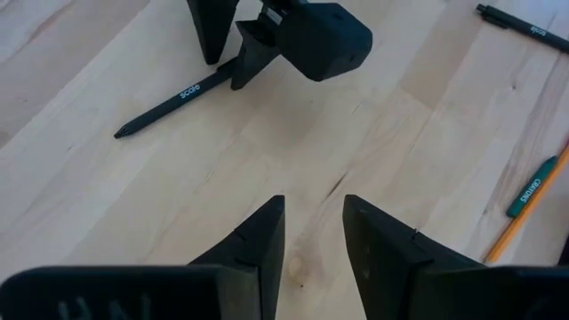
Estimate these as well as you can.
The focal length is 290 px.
To tow the black pen at pixel (496, 17) toward the nearer side edge of the picture, do you pull it right? Answer: yes
Swinging the camera left or right would put the pencil at pixel (518, 221) farther from the centre of view. Which is it? Answer: left
